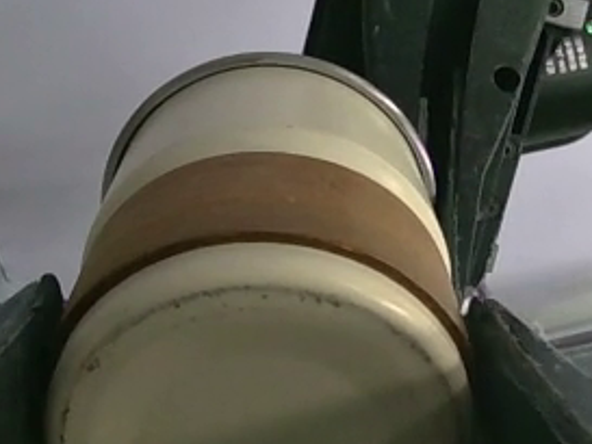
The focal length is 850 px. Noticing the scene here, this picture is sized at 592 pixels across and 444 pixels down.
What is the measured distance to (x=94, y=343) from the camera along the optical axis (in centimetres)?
11.5

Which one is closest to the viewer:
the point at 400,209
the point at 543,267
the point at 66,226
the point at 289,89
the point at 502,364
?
the point at 502,364

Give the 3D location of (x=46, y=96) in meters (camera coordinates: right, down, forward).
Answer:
(-0.245, -0.124, 0.837)

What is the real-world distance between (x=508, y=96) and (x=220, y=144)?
10.7 centimetres

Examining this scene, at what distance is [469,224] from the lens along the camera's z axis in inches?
7.66

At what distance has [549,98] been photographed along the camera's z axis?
12.70 inches

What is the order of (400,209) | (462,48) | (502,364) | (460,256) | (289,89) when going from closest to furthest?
1. (502,364)
2. (400,209)
3. (289,89)
4. (460,256)
5. (462,48)

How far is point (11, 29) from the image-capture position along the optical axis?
0.810m

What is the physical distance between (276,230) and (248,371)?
2.0cm

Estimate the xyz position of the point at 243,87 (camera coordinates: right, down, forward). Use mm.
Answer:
(-10, -26, 167)

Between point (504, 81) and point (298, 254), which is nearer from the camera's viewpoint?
point (298, 254)

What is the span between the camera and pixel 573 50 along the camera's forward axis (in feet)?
1.051

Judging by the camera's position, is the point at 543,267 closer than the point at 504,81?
No

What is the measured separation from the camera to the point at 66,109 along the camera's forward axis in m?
0.843

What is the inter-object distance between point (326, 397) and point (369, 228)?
0.025 metres

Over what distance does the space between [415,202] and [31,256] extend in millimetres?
816

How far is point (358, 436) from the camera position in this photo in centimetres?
12.2

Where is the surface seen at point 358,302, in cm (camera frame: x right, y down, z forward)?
(0.8, 1.1, 11.2)

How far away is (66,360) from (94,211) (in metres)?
0.789

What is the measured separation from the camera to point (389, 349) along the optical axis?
4.51 inches

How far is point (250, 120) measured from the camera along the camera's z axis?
15.2 centimetres

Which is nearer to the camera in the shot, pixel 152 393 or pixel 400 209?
pixel 152 393

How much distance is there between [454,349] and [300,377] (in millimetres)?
22
